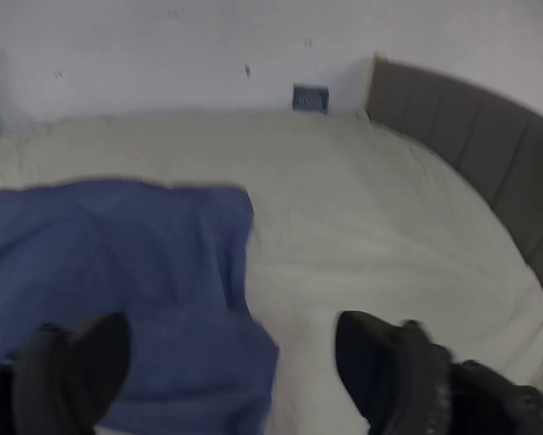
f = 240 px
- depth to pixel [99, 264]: 11 inches
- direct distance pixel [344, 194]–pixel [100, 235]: 18 inches
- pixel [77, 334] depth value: 2 inches
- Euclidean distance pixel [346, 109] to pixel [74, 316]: 52 inches
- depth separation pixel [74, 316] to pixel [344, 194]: 10 inches
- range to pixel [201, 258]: 12 inches
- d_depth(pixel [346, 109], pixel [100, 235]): 33 inches
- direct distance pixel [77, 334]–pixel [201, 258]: 10 inches
